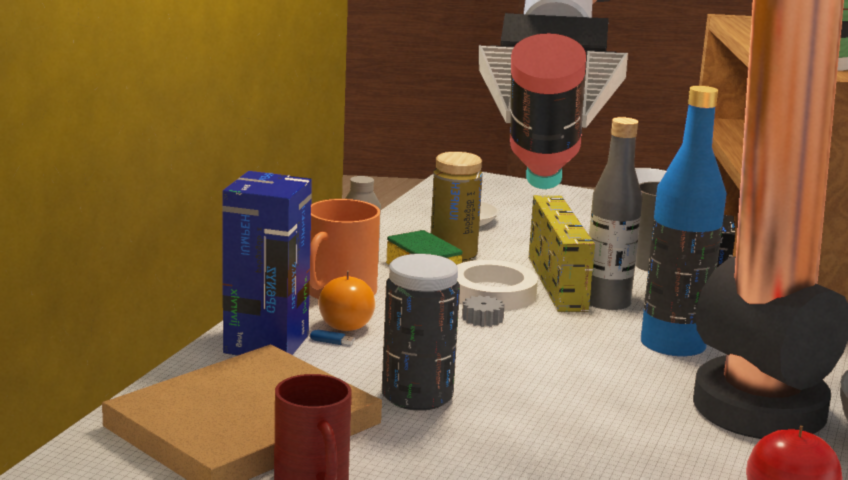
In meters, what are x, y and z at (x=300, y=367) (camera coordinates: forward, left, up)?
(1.369, 0.127, -0.132)

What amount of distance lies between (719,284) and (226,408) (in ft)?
1.67

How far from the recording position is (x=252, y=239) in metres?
1.40

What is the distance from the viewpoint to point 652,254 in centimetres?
149.6

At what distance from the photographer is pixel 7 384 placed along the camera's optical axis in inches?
58.59

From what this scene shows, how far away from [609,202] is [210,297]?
24.65 inches

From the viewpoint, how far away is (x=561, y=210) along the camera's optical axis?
1699 millimetres

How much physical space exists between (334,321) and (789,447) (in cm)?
55.1

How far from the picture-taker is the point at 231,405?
1.28 m

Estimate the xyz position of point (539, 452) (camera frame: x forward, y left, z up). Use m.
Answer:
(1.279, -0.111, -0.205)

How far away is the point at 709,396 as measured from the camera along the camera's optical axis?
4.421 feet

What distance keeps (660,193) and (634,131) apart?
0.13 m

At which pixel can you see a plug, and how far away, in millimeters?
(331, 337), 1489 millimeters

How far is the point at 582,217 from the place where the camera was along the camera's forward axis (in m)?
1.96

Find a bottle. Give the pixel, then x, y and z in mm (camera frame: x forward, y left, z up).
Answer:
(684, 235), at (1458, -286, 5)

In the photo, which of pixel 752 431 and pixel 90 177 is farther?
pixel 90 177

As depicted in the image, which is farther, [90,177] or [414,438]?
[90,177]

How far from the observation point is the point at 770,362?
129.8 centimetres

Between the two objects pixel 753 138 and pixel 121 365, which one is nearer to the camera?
pixel 753 138
